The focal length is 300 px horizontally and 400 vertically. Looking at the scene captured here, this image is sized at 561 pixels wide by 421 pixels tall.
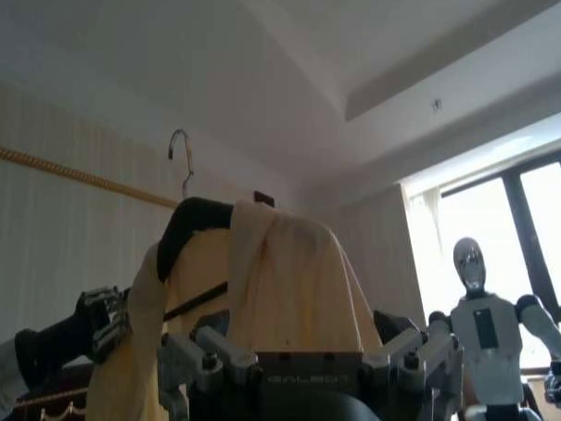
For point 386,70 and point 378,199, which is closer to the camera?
point 386,70

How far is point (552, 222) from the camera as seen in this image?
3575mm

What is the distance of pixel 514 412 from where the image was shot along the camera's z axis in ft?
4.612

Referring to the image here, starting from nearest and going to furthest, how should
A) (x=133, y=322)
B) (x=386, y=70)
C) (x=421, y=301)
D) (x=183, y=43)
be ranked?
(x=133, y=322) → (x=183, y=43) → (x=386, y=70) → (x=421, y=301)

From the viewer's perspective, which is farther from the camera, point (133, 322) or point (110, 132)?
point (110, 132)

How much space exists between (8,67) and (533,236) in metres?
5.012

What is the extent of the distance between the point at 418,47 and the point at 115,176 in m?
2.257

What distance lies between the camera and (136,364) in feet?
1.426

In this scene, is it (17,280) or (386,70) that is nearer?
(17,280)

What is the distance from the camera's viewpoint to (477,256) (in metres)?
1.526

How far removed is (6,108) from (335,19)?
73.63 inches

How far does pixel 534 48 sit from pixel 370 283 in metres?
2.205

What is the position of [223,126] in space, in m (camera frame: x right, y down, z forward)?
(-0.469, -0.513, 2.487)

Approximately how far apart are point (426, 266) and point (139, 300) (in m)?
3.770

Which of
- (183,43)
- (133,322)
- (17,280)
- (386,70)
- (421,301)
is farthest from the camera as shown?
(421,301)

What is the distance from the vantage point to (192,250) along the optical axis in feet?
1.464

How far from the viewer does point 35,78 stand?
1.609 metres

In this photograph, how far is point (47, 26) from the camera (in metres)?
1.577

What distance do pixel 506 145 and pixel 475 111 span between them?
0.540m

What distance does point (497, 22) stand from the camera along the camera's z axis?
6.981 ft

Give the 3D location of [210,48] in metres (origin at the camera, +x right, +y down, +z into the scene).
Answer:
(-0.426, -0.745, 1.870)

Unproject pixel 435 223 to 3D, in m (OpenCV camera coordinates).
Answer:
(2.112, 0.140, 4.056)

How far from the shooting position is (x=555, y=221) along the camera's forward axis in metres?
3.558
